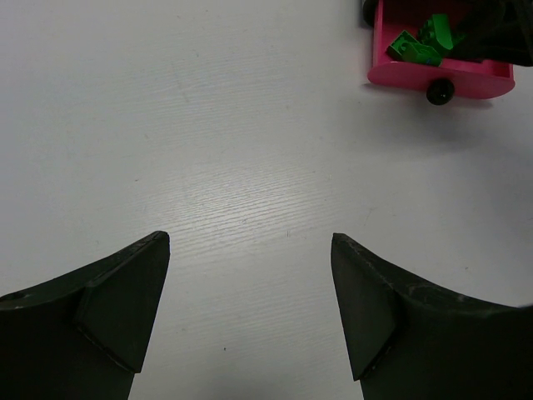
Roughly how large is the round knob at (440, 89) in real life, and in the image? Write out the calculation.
Real size ≈ 3.0 cm
Edge pixels: (440, 78), (440, 105)
Apparent size = 105 − 78 = 27 px
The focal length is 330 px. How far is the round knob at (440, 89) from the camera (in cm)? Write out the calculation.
Distance = focal length × real size / apparent size = 330 × 3.0 / 27 = 36.7 cm
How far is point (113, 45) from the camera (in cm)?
38.5
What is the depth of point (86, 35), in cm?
38.4
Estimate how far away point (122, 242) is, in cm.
33.2
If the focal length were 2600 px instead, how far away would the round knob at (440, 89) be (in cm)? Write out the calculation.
Distance = focal length × real size / apparent size = 2600 × 3.0 / 27 = 288.9 cm
